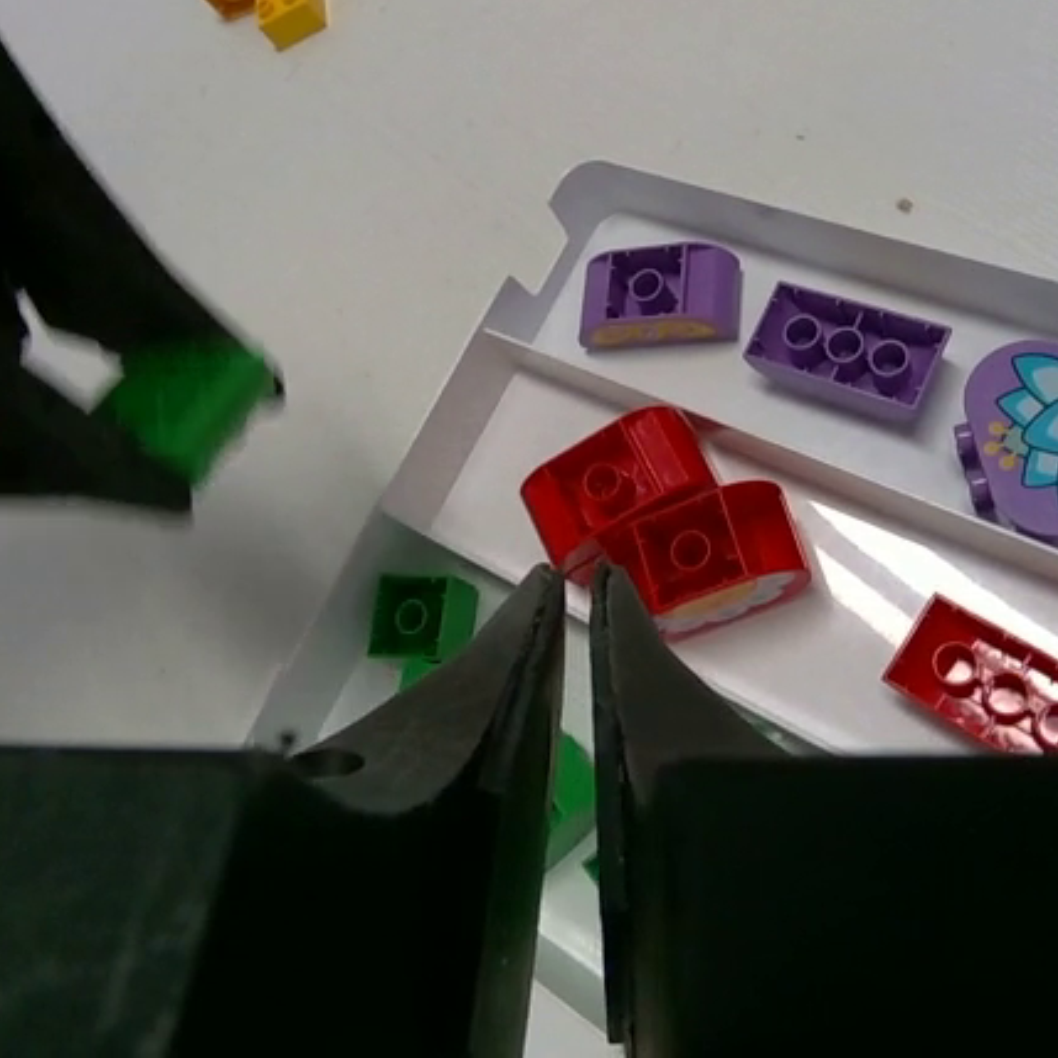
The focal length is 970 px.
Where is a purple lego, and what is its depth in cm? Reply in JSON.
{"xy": [672, 292], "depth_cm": 37.3}
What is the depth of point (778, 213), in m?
0.346
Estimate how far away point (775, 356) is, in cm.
34.8
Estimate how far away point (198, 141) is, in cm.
53.3
